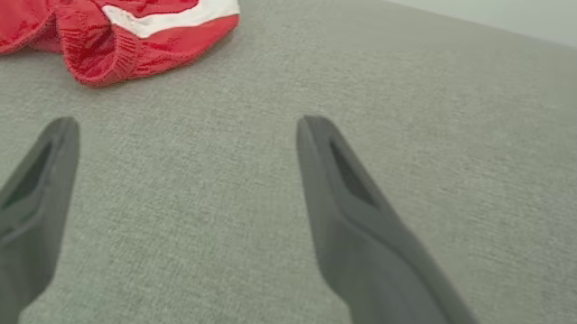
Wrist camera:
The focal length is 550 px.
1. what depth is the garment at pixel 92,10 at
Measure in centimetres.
32.3 centimetres.
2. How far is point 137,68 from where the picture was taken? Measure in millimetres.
325 millimetres.
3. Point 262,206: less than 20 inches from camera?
Yes.
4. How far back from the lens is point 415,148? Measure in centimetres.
32.7 centimetres.
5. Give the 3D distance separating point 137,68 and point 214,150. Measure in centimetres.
7.9 centimetres.
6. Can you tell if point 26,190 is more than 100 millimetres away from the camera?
No.
